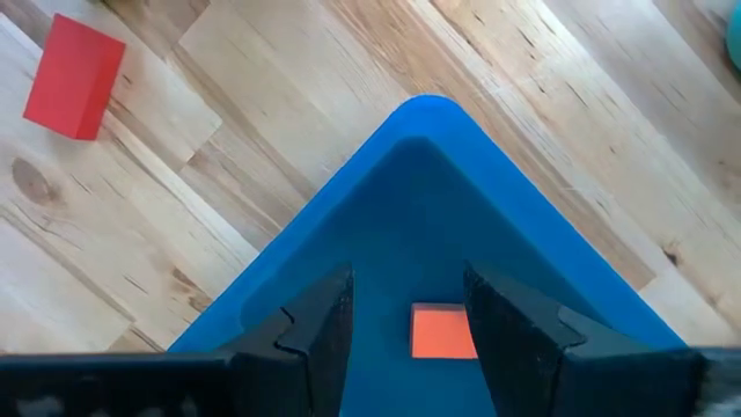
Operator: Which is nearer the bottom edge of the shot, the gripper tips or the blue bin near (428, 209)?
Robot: The gripper tips.
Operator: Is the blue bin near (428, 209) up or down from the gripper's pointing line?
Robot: Down.
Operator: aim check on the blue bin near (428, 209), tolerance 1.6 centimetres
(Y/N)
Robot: N.
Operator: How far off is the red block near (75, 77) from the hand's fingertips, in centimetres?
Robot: 22.2 centimetres.
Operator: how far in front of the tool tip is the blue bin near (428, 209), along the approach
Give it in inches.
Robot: 4.9 inches.
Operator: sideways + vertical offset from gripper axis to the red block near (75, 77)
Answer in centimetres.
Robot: 17.8 centimetres to the left; 5.2 centimetres up.
